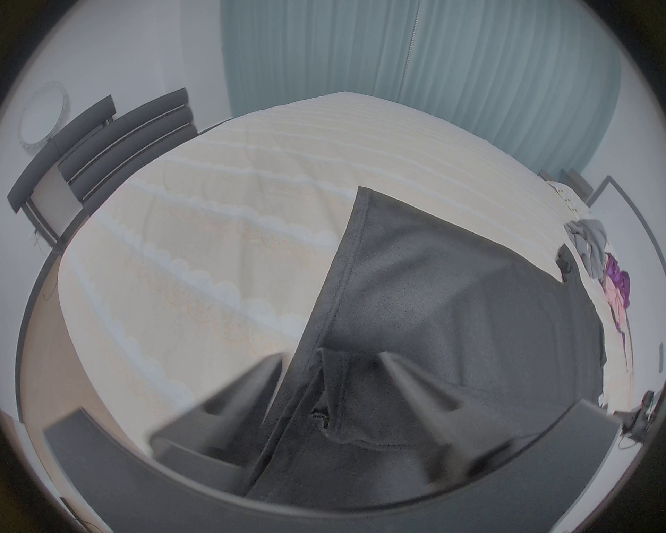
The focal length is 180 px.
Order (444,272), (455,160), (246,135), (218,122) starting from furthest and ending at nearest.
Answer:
(218,122)
(455,160)
(246,135)
(444,272)

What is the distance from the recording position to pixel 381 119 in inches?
17.24

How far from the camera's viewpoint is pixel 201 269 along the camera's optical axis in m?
0.13

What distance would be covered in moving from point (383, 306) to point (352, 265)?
39 millimetres

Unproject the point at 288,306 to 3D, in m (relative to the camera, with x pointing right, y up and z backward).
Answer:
(-0.030, -0.028, -0.122)

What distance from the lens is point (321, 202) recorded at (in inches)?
7.16

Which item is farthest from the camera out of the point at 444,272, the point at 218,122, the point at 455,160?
the point at 218,122

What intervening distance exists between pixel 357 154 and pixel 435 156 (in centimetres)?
19.2

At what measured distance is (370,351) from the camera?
0.349ft

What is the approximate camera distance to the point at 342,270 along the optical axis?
0.14 m

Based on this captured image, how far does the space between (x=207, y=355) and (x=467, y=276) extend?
22.0cm

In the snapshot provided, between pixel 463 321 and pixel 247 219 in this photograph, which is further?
pixel 247 219

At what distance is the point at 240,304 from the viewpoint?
0.12 meters

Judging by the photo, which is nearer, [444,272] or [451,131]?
[444,272]

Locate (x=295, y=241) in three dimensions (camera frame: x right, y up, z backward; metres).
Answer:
(-0.032, 0.021, -0.152)

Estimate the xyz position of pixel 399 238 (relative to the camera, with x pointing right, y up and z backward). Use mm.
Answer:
(62, 25, -158)

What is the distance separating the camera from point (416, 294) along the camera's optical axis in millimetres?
131

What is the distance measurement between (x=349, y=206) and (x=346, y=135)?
232 mm

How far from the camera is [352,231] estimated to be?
6.17 inches

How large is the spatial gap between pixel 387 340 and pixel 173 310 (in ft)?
0.52

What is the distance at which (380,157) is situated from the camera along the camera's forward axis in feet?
0.86

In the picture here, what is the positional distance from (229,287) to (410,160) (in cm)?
33.3

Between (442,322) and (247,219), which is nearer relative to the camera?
(442,322)
